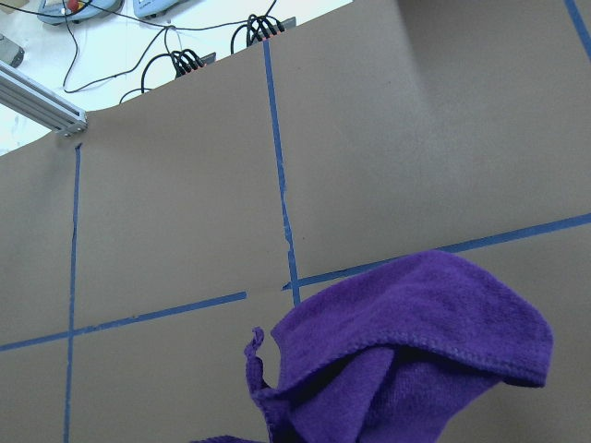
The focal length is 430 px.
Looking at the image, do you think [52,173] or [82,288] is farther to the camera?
[52,173]

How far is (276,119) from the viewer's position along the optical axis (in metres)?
0.59

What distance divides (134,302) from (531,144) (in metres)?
0.54

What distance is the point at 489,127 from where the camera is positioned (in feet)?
1.57

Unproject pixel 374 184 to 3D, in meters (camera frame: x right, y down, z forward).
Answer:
(0.095, -0.043, 0.514)

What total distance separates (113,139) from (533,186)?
23.98 inches

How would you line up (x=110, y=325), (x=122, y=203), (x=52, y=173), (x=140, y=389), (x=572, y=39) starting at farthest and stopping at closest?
(x=52, y=173) > (x=122, y=203) > (x=110, y=325) > (x=140, y=389) > (x=572, y=39)

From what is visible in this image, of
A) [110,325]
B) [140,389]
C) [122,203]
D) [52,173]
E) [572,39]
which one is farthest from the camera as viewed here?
[52,173]

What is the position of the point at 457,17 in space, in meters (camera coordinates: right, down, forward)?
(0.199, -0.250, 0.523)

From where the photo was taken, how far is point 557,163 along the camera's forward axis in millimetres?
445

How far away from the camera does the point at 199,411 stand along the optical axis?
20.86 inches

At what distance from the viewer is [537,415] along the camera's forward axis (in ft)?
1.31

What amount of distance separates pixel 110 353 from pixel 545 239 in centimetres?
56.7

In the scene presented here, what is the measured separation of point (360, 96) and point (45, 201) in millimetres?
550

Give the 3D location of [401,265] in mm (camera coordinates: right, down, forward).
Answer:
(73, 32, 296)

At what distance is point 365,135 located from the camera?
20.98 inches

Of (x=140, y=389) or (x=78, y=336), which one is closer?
(x=140, y=389)

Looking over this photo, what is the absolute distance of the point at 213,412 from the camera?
1.715 feet

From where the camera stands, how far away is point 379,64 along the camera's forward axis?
1.797 feet

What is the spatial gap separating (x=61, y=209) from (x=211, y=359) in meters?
0.38

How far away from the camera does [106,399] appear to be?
58.5 cm

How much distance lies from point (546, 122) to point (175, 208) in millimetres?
479
